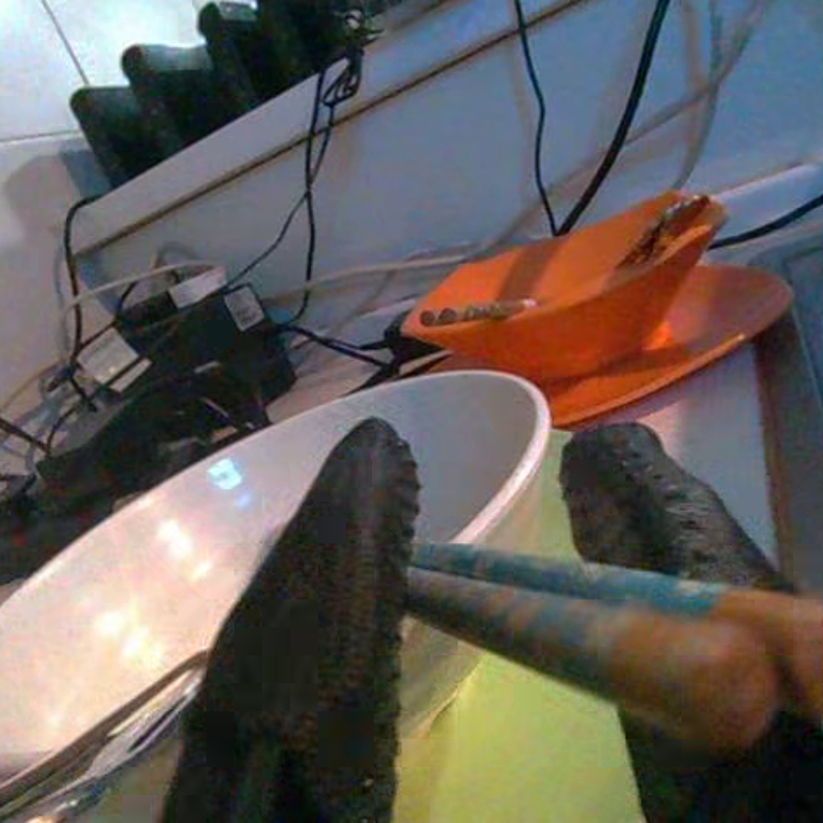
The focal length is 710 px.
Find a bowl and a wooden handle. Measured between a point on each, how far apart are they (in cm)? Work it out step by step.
Bowl: pixel (137, 596), depth ≈ 22.4 cm
Wooden handle: pixel (699, 678), depth ≈ 5.8 cm
Difference in the image plane ≈ 12.3 cm
Depth difference = 22.4 - 5.8 = 16.6 cm
Straight-line distance = √(difference in the image plane² + depth difference²) = √(12.3² + 16.6²) = 20.7 cm
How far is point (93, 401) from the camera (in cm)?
62.3
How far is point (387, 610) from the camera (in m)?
0.068
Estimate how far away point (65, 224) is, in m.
0.702
